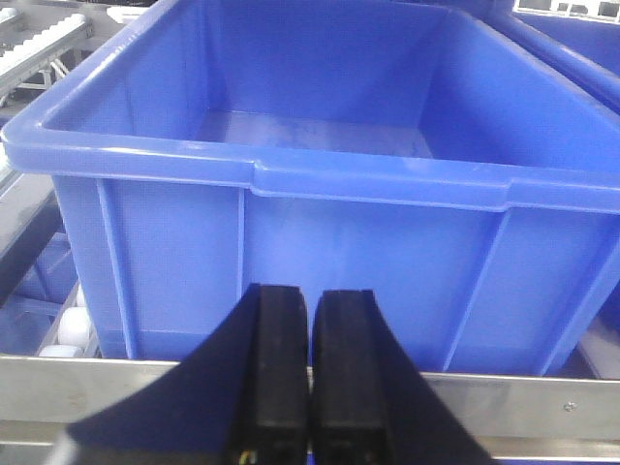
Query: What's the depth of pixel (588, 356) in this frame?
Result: about 33.9 centimeters
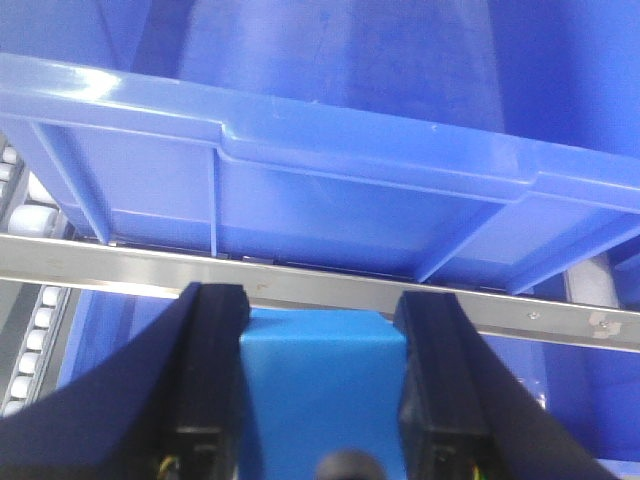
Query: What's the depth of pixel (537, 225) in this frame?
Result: about 25.4 centimeters
